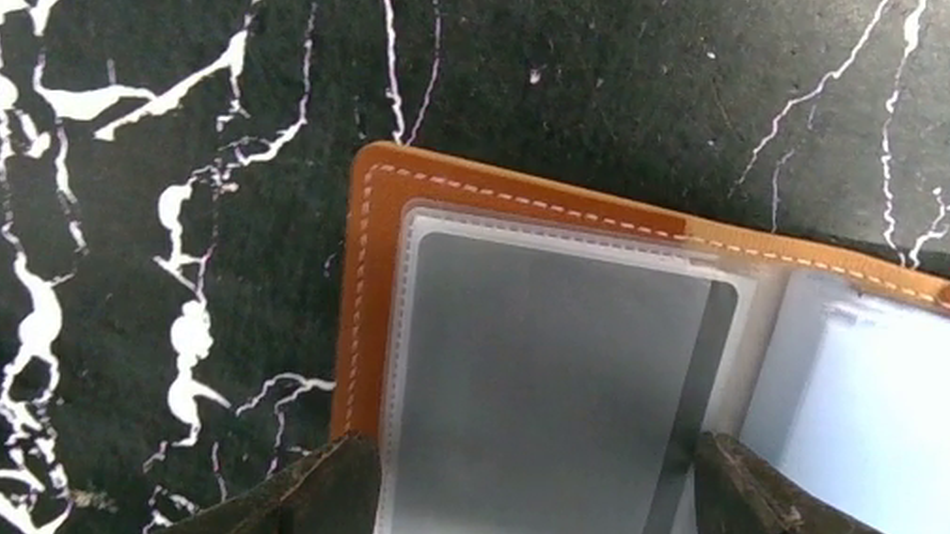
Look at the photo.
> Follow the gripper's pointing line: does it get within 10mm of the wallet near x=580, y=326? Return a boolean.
False
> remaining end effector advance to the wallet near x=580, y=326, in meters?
0.012m.
